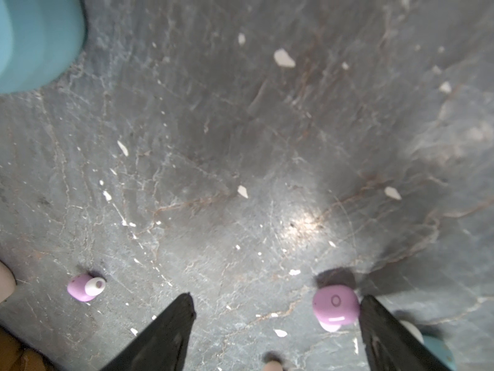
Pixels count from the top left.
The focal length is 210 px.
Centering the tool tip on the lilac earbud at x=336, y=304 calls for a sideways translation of 3 cm right.
